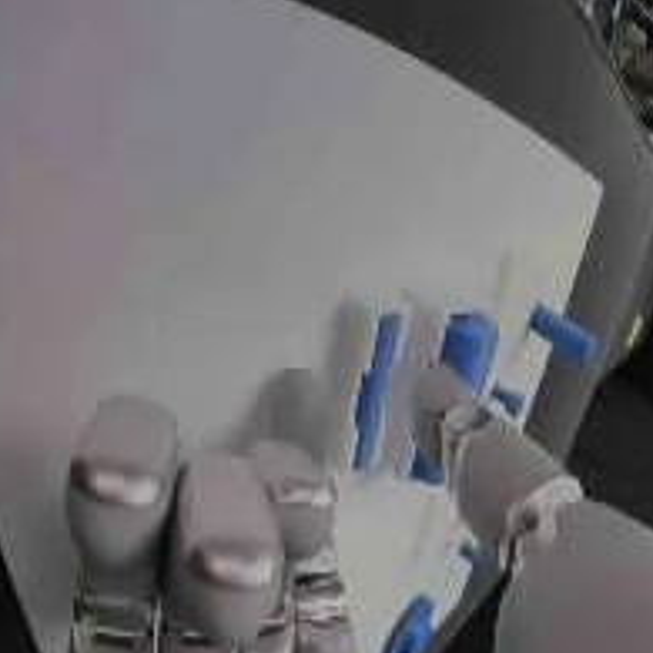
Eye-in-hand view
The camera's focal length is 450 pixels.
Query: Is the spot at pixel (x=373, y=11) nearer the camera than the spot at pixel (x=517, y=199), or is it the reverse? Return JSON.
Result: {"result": "spot at pixel (x=373, y=11)"}
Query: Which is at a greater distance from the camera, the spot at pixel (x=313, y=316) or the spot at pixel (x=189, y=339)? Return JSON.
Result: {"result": "spot at pixel (x=313, y=316)"}
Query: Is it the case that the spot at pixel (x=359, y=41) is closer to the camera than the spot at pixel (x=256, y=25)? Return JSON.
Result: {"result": false}
